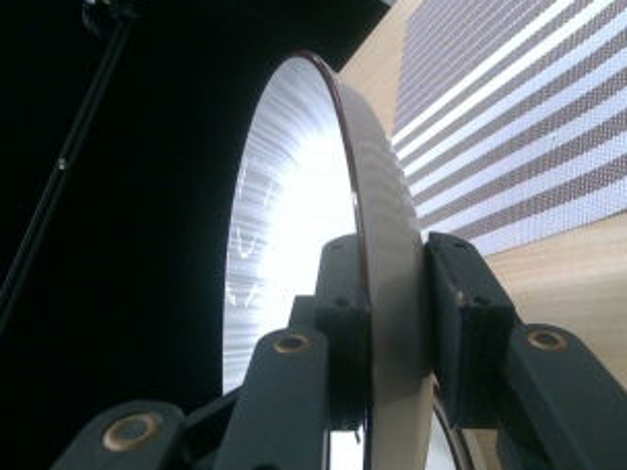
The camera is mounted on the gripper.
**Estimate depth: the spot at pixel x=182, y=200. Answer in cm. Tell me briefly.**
The camera sees the spot at pixel x=182, y=200 at a depth of 143cm.

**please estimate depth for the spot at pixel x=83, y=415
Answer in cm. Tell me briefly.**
Relative to the camera, the spot at pixel x=83, y=415 sits at a depth of 128cm.

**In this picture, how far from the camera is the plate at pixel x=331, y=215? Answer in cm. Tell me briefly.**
Relative to the camera, the plate at pixel x=331, y=215 sits at a depth of 21cm.

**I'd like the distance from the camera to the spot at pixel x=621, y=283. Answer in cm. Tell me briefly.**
In this image, the depth of the spot at pixel x=621, y=283 is roughly 17cm.

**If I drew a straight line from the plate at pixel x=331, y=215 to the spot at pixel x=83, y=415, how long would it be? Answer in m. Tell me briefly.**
The Euclidean distance from the plate at pixel x=331, y=215 to the spot at pixel x=83, y=415 measures 1.35m.

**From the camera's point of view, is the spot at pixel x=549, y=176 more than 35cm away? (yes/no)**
no

